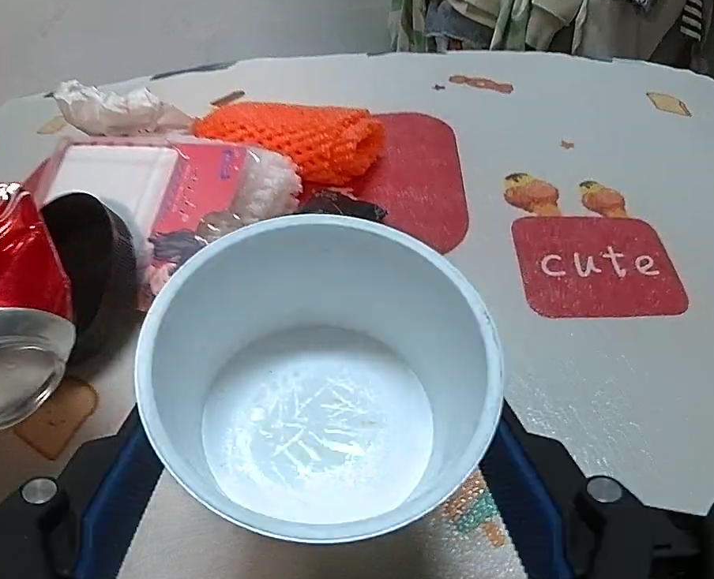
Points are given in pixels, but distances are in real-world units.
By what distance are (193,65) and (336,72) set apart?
0.807 m

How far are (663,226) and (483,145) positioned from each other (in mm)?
139

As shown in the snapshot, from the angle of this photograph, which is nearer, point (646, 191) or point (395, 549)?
point (395, 549)

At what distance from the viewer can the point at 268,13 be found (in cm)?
101.8

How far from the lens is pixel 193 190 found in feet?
0.808

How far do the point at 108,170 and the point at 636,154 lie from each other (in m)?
0.365

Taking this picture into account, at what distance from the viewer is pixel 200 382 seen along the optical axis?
0.417 ft

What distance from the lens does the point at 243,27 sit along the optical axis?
1031 millimetres

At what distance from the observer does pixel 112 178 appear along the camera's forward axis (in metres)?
0.262

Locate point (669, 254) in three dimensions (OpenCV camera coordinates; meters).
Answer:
(0.180, -0.018, 0.238)

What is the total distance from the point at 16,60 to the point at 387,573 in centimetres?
137.7

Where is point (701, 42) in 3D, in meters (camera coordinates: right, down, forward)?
(0.582, -0.396, 0.576)

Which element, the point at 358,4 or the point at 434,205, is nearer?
the point at 434,205

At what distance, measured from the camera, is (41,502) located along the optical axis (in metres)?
0.067

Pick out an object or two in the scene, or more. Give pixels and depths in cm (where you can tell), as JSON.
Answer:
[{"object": "white paper cup", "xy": [321, 365], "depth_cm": 14.1}, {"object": "orange net", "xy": [299, 135]}, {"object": "table", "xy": [677, 396], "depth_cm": 17.9}, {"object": "black round lid", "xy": [93, 268], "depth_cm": 21.6}]

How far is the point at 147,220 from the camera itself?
0.812 ft

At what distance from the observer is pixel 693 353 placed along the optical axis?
19.2 centimetres

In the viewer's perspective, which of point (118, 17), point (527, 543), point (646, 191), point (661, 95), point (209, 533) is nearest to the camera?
point (527, 543)
